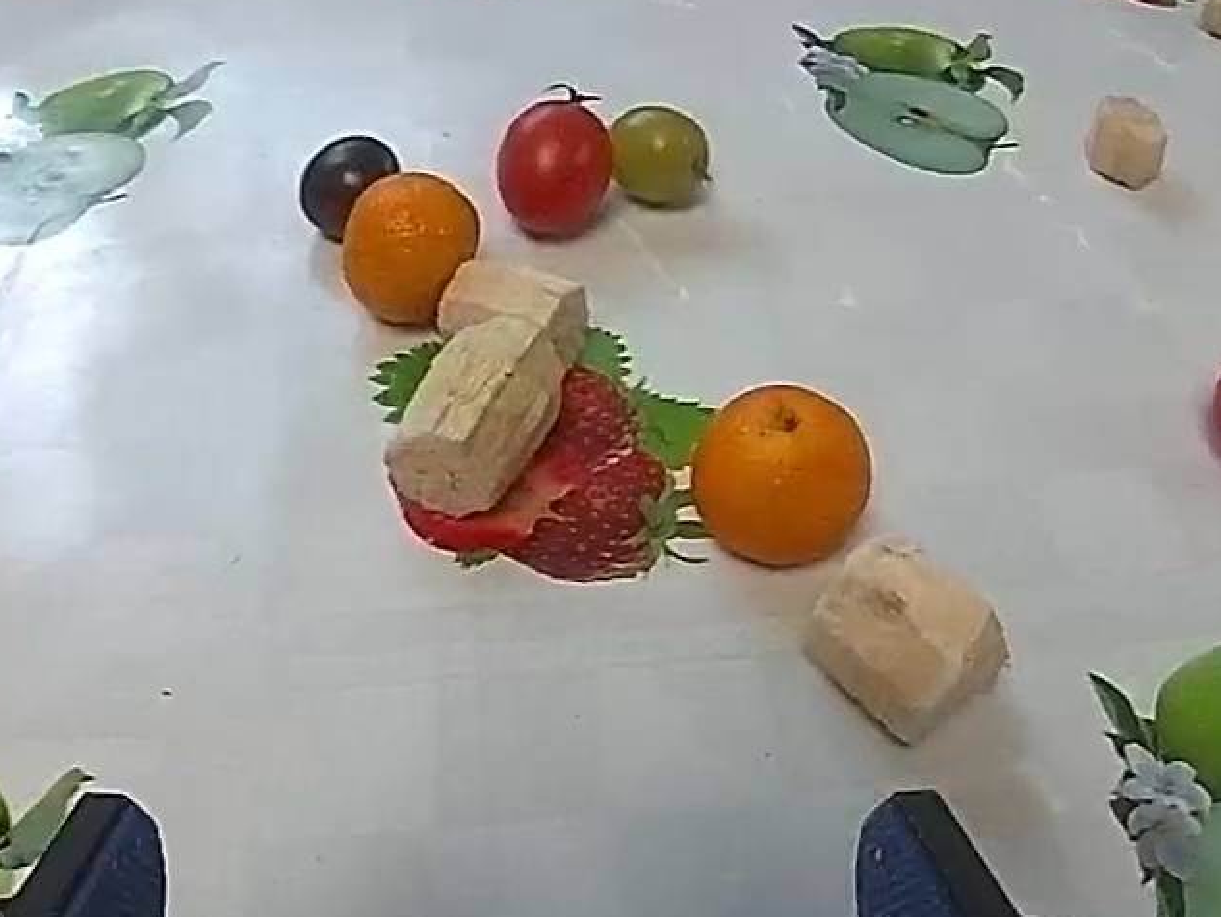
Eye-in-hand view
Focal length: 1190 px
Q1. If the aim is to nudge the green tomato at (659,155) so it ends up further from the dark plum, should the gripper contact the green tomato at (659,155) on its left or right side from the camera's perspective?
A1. Left.

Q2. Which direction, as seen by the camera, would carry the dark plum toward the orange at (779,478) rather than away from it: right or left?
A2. Right.

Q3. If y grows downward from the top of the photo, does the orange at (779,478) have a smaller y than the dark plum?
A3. No.

